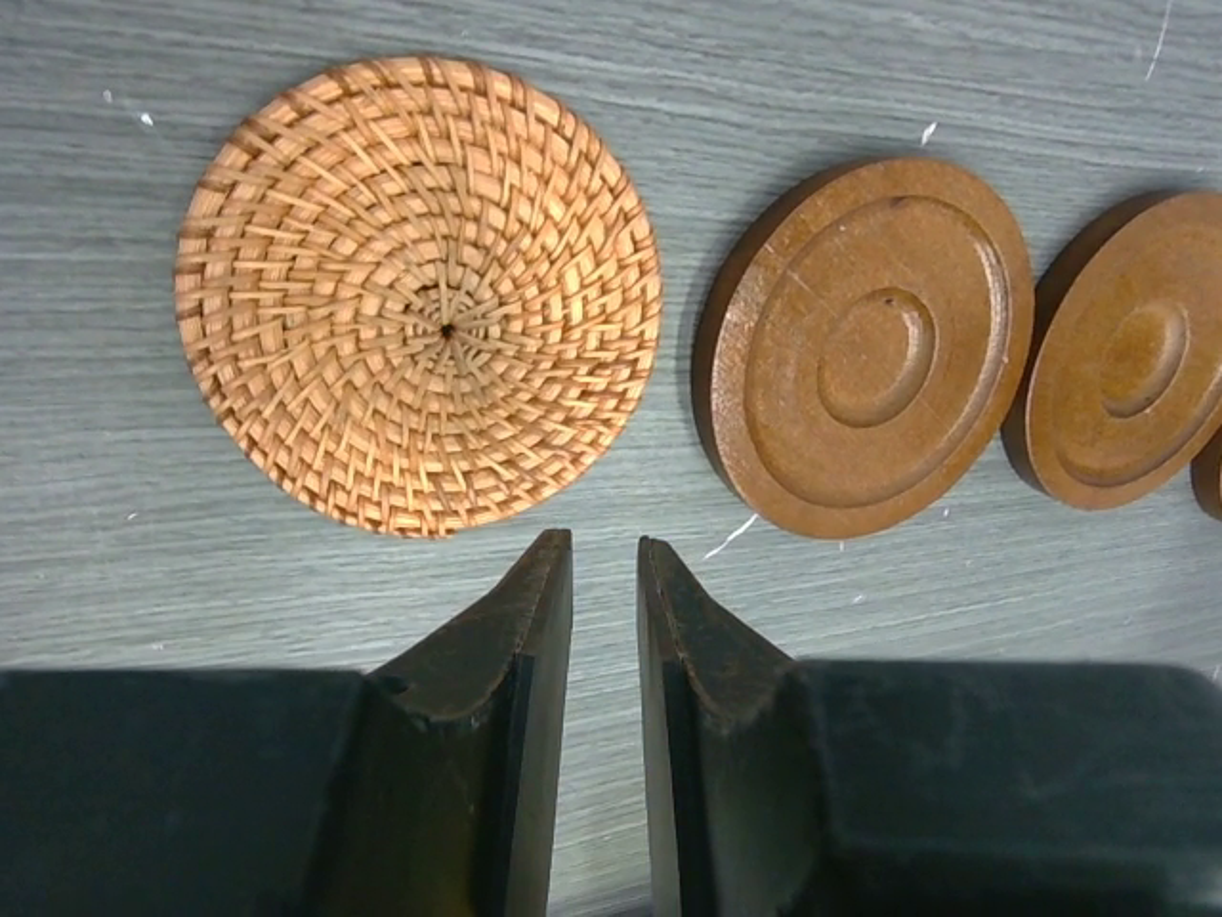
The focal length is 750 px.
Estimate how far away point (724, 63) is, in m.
0.173
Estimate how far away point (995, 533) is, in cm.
26.9
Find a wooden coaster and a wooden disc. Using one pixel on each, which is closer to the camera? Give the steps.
Wooden coaster: pixel (417, 285), depth ≈ 16.3 cm
Wooden disc: pixel (1117, 402), depth ≈ 25.7 cm
Compare the depths: 16.3 < 25.7
Answer: wooden coaster
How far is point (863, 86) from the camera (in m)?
0.187
